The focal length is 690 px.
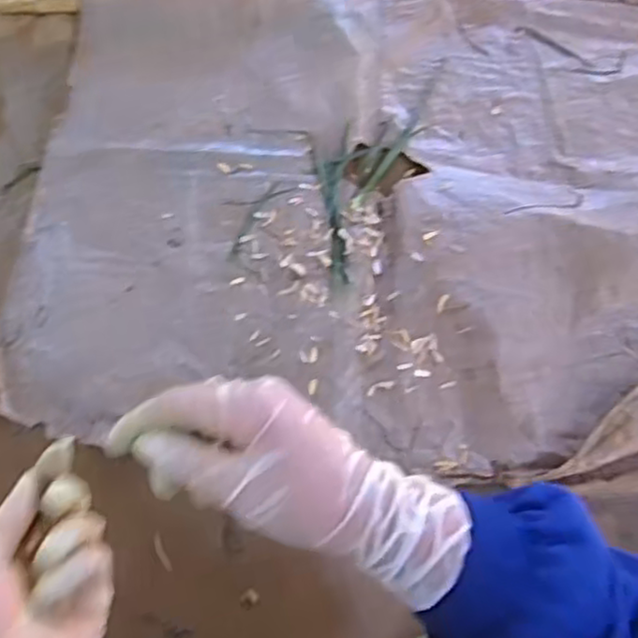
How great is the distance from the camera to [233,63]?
44.09 inches

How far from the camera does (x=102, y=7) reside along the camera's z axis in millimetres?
1079

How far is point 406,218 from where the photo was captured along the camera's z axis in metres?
0.97

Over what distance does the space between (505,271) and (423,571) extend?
68.2cm

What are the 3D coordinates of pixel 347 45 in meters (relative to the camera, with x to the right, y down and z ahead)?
(0.047, -0.462, 1.123)

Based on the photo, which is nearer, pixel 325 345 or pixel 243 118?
pixel 325 345

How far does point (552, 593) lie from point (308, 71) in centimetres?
95.9

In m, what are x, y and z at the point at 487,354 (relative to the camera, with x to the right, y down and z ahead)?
(0.203, 0.038, 0.913)

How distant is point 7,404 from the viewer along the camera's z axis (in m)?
0.85

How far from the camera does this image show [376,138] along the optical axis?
3.502 ft

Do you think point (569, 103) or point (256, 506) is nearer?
point (256, 506)

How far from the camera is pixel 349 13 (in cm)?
115.0

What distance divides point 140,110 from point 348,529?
91.6 centimetres

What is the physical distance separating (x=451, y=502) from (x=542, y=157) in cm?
86.6

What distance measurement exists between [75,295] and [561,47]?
0.91 meters

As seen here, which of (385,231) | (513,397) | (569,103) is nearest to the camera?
(513,397)

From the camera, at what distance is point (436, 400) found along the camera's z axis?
90.9cm

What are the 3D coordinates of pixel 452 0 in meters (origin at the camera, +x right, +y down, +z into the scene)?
(0.236, -0.572, 1.212)

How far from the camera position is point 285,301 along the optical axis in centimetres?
94.9

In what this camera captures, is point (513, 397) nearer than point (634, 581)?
No

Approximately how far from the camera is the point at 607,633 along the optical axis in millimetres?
308

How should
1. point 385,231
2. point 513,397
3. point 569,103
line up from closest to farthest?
point 513,397 → point 385,231 → point 569,103

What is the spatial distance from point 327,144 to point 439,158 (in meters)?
0.18
